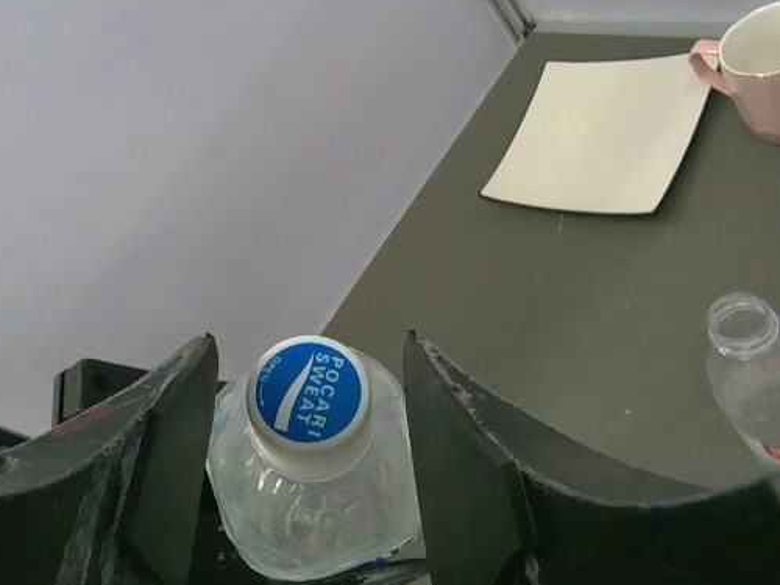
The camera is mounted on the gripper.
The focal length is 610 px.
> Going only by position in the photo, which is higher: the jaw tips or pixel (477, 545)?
In the photo, the jaw tips appear higher than pixel (477, 545).
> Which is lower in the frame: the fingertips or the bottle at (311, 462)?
In the frame, the bottle at (311, 462) appears lower than the fingertips.
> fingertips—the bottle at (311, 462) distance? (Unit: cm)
It measures 2.7 cm.
